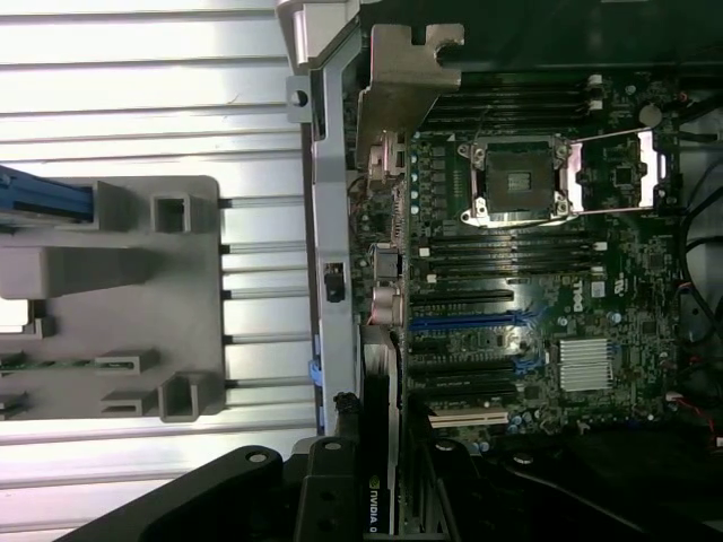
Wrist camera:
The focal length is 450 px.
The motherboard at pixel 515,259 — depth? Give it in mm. 375
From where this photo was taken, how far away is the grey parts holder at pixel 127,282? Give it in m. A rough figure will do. 0.35
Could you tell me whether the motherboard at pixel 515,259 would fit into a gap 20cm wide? Nope.
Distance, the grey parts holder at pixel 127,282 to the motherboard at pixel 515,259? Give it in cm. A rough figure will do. 32
